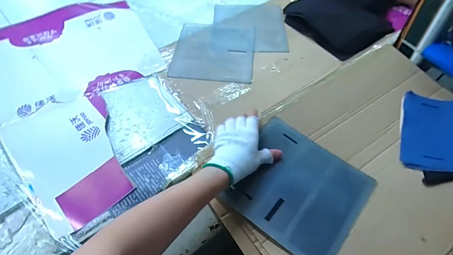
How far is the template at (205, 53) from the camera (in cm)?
74.1
